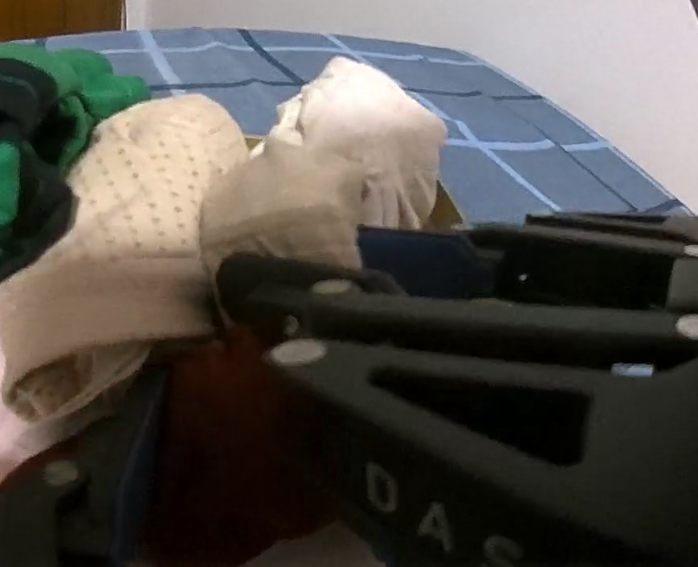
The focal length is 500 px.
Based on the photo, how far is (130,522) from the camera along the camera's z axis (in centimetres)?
6.8

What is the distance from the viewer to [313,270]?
0.100 meters

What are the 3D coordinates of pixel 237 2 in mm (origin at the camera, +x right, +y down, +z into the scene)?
(-221, -615, 926)

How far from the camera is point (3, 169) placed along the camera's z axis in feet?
0.249

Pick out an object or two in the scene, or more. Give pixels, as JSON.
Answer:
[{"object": "dark red garment", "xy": [231, 479]}]

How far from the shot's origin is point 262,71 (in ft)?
1.245

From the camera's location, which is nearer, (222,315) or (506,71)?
(222,315)

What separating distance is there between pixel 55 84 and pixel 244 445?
0.301ft

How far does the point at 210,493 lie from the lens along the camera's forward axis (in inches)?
3.79

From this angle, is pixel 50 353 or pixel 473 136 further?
pixel 473 136

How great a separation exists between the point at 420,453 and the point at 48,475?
6.2cm

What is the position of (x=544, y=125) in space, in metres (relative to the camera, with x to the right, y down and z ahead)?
(0.204, -0.153, 0.452)

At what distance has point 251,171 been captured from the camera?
11.8 centimetres

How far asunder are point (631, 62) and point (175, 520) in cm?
62.9

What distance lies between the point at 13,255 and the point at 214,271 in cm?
5.1

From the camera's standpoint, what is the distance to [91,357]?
9.4 centimetres

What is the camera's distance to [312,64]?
1.378ft
